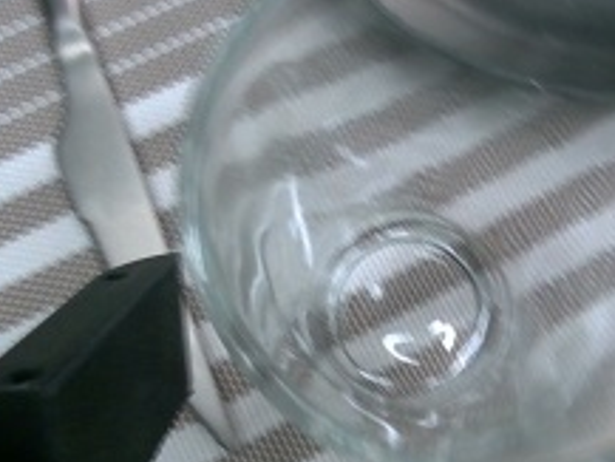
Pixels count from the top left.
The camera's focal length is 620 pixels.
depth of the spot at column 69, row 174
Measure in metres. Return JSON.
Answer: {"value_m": 0.179}
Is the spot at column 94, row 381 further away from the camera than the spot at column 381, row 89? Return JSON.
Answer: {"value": false}
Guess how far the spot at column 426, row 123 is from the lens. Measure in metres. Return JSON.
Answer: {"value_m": 0.175}
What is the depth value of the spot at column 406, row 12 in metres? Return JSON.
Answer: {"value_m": 0.175}
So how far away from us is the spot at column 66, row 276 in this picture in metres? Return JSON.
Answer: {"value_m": 0.174}
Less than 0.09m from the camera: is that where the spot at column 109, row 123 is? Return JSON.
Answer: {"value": false}
